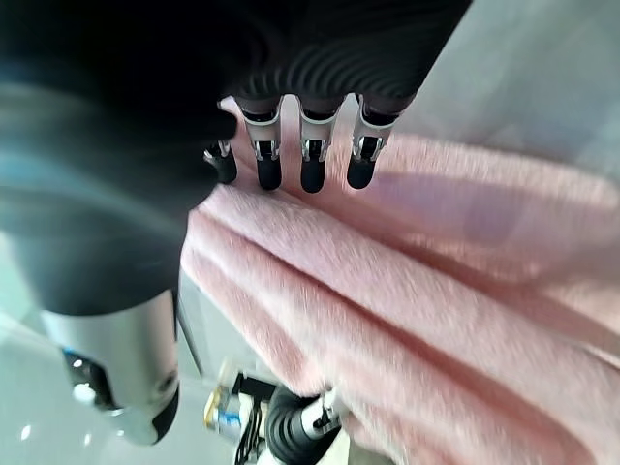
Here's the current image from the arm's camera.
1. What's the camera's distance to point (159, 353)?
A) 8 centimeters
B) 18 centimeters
A
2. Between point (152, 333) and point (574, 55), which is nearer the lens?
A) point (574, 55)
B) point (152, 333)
B
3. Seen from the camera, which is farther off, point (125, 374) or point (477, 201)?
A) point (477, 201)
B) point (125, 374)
A
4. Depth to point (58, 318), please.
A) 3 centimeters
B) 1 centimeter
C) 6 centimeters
C
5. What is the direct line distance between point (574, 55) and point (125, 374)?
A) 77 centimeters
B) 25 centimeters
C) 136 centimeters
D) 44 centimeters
B
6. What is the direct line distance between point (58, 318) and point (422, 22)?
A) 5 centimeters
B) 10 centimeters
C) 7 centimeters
B
